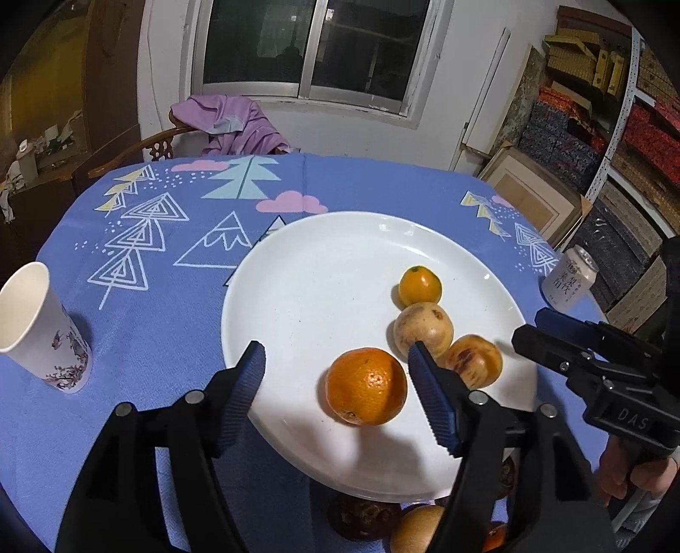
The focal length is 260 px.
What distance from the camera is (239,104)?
2.340 feet

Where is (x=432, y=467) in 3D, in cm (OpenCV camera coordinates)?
(6.1, 11.8, 12.6)

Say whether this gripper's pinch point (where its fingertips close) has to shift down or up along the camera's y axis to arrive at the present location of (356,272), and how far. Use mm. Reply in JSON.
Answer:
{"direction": "up", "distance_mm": 42}

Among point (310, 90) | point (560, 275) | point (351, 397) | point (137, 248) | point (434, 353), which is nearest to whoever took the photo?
point (351, 397)

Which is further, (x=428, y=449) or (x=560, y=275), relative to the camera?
(x=560, y=275)

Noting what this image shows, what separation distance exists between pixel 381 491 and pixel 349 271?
183 mm

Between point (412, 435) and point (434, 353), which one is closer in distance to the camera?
point (412, 435)

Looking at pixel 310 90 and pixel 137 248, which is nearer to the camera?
pixel 137 248

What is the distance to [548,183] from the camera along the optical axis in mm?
881

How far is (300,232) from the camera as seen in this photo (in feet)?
0.762

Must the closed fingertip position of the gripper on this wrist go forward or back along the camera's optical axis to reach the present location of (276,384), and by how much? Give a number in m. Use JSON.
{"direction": "forward", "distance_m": 0.022}

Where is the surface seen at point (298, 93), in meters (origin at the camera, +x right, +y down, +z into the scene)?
(-0.180, -0.900, 1.021)

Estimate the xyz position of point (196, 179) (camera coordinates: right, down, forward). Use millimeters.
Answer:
(-202, -146, 320)

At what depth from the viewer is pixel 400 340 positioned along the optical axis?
0.585ft

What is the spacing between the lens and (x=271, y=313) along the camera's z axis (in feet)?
0.621

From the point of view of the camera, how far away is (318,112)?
1029 mm

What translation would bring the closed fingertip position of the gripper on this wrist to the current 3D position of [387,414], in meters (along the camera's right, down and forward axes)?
(0.027, 0.035, -0.009)

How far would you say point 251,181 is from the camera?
13.10 inches

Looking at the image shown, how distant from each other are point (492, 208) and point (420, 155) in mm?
978

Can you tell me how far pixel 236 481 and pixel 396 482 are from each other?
9.4cm

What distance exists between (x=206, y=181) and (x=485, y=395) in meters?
0.385

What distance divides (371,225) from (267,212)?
0.397 feet

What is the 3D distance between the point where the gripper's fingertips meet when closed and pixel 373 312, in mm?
91

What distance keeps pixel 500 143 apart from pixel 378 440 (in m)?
1.625

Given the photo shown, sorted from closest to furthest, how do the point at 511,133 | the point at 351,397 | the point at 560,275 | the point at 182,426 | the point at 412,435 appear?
the point at 182,426 → the point at 351,397 → the point at 412,435 → the point at 560,275 → the point at 511,133

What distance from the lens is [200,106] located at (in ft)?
2.261

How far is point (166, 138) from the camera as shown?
0.701 meters
